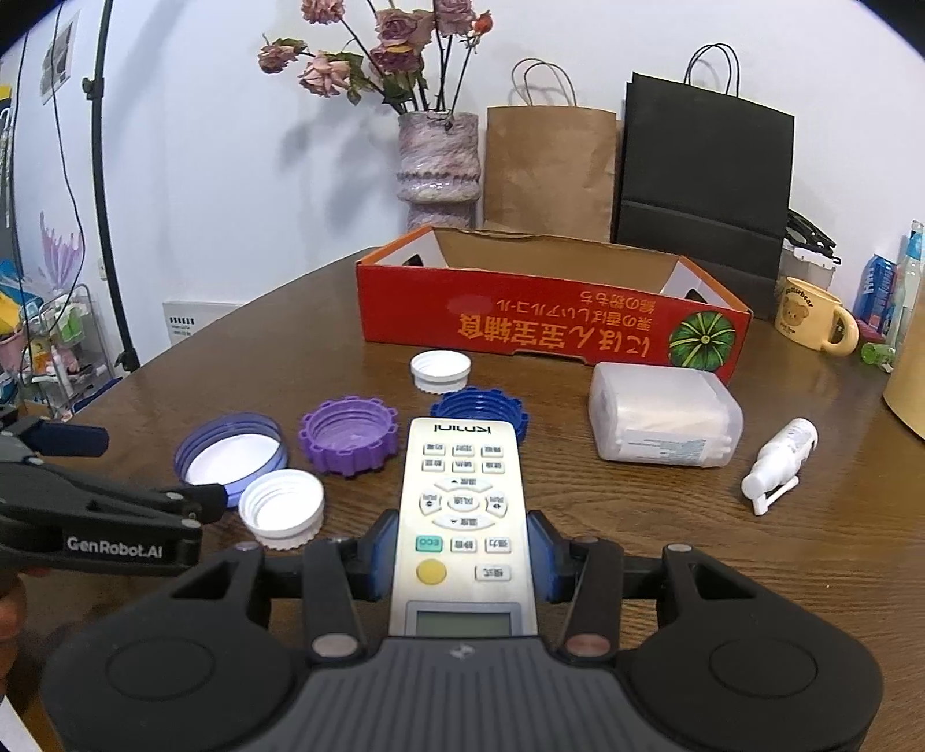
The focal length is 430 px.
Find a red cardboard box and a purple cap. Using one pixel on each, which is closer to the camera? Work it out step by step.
Red cardboard box: at (509, 293), depth ≈ 31.1 cm
Purple cap: at (348, 437), depth ≈ 22.5 cm
Compare the depths: 22.5 < 31.1
Closer: purple cap
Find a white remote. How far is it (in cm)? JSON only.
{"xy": [463, 581], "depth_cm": 11.9}
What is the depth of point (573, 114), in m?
0.499
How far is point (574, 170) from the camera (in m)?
0.537
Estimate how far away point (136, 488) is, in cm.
12.2
